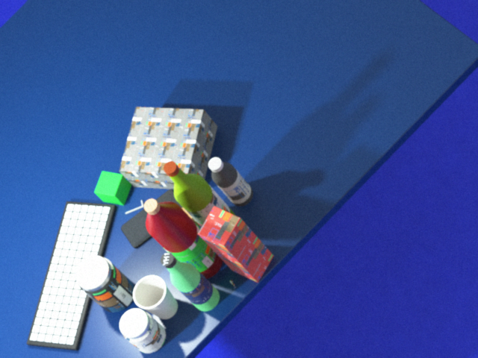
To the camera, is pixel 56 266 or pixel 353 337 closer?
pixel 56 266

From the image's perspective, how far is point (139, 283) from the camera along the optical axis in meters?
4.108

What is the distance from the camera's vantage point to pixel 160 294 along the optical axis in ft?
13.668

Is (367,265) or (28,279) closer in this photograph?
(28,279)

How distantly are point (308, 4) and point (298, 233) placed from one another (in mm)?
590

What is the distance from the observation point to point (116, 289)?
4133 mm

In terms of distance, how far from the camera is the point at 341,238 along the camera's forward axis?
501.7 centimetres

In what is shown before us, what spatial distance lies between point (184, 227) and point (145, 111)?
430 mm

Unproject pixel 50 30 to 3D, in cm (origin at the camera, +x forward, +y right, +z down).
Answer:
(462.7, -46.9, -37.0)

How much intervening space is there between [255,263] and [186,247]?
161 millimetres

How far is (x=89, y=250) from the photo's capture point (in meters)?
4.286

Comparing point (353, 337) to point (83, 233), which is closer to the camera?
point (83, 233)

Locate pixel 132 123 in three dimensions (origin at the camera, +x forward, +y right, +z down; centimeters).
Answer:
(430.7, -24.6, -12.9)

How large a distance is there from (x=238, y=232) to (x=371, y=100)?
48.4 centimetres

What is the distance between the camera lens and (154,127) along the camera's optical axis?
4280mm

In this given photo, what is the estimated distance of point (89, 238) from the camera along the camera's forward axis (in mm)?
4301

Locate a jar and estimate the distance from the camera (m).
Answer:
(142, 330), 4.048 m

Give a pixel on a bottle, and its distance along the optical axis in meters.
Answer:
(194,193), 4.023 meters

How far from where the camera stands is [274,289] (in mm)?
5024
